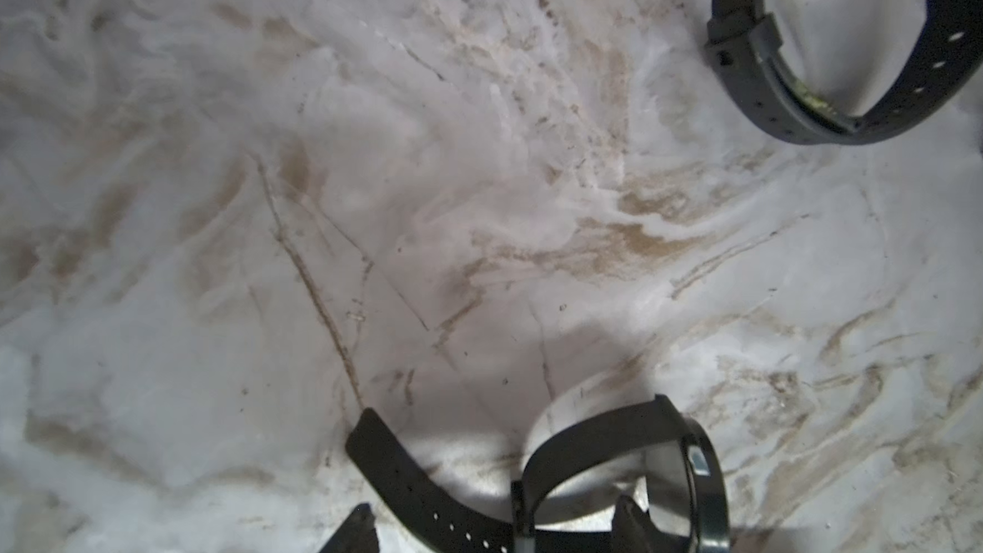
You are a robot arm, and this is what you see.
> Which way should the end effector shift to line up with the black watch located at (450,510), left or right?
left
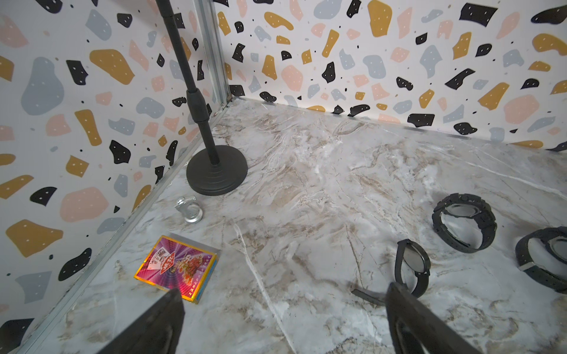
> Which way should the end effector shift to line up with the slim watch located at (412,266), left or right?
right
